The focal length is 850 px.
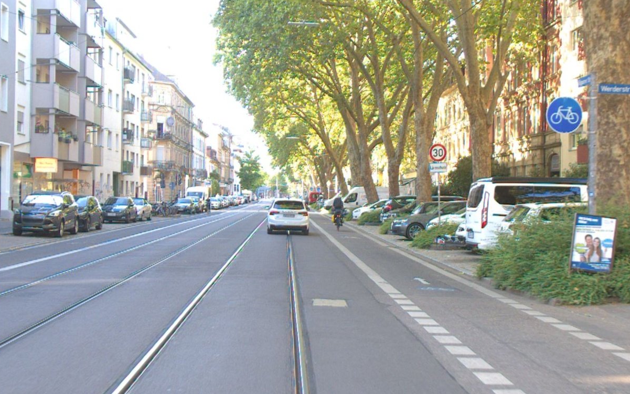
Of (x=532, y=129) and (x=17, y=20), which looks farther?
(x=532, y=129)

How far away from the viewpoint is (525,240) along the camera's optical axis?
15.5 metres

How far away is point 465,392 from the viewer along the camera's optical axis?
22.3 ft

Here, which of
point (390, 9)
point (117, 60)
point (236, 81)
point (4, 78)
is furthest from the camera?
point (117, 60)

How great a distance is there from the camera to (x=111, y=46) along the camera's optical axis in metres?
71.8

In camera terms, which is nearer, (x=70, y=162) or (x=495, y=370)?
(x=495, y=370)

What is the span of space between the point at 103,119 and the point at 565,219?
5097cm

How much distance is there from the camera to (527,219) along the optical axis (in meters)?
16.6

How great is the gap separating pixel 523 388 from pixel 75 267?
12701mm

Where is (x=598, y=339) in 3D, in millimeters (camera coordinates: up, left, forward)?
(-1566, -3277, 9865)

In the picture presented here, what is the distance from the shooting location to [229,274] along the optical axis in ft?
53.1

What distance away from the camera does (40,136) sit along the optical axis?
49460 millimetres

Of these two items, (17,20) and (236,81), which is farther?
(236,81)

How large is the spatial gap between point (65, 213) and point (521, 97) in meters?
37.1

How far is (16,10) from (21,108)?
207 inches

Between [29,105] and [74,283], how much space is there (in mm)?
37295

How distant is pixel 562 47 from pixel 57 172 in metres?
33.2

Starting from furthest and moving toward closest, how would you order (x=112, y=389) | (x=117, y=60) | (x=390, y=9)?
(x=117, y=60) → (x=390, y=9) → (x=112, y=389)

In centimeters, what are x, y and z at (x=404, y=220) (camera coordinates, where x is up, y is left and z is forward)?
(-84, -343, 3263)

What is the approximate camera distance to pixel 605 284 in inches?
532

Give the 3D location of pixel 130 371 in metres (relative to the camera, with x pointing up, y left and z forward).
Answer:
(-1.46, 1.62, 7.43)

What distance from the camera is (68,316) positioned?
1068 cm

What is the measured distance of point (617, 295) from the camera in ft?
42.9
